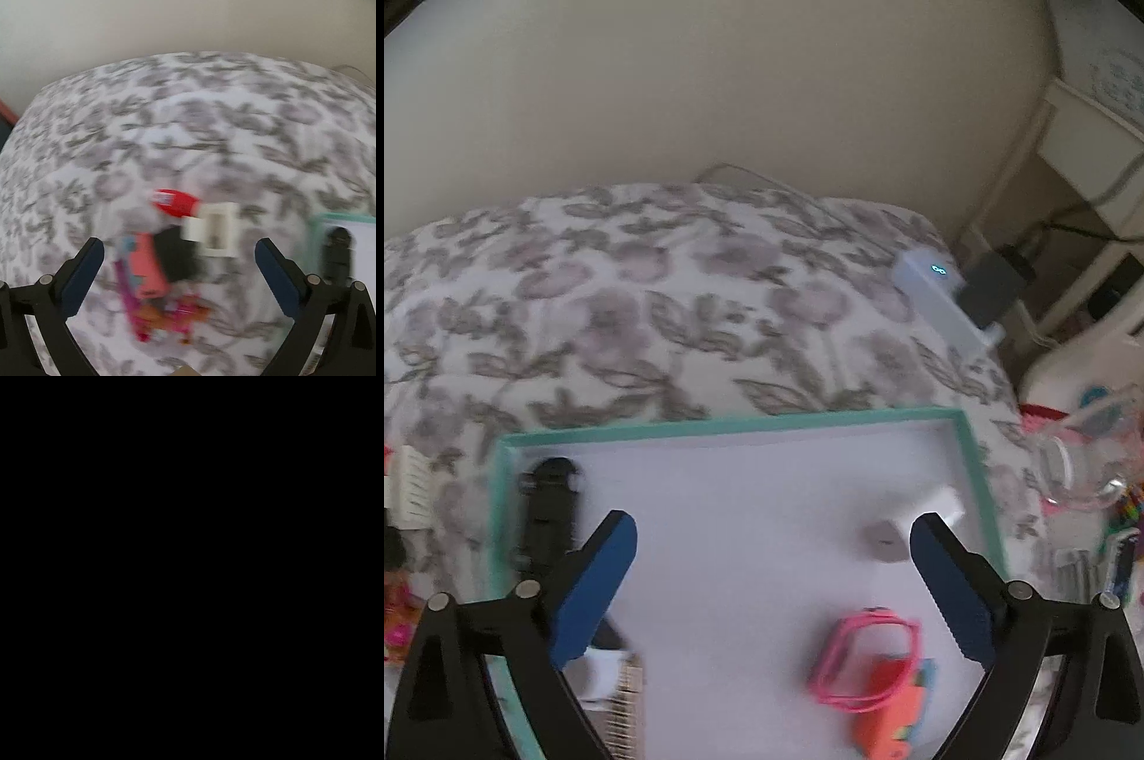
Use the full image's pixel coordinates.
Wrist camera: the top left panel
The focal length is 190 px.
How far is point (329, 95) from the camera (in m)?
0.211
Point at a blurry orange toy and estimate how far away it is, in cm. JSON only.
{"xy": [146, 267], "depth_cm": 17.9}
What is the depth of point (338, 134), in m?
0.186
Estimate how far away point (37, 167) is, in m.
0.341
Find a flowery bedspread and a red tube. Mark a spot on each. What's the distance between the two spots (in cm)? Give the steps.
Flowery bedspread: at (148, 122), depth ≈ 28.1 cm
Red tube: at (179, 203), depth ≈ 19.9 cm
Offset in the image plane ≈ 12.7 cm
Depth offset = 28.1 − 19.9 = 8.2 cm
Distance = √(offset in the image plane² + depth offset²) = √(12.7² + 8.2²) = 15.1 cm
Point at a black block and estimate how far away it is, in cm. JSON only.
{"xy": [179, 255], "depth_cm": 16.3}
